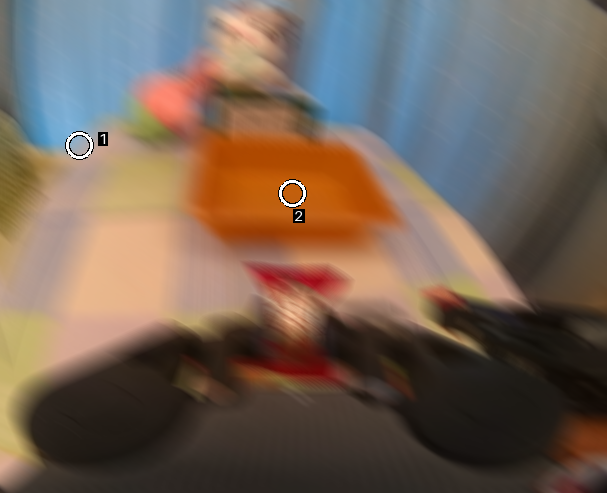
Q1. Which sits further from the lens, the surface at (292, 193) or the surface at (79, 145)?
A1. surface at (79, 145)

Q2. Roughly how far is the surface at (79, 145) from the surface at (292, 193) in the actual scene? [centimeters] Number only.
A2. 108.0

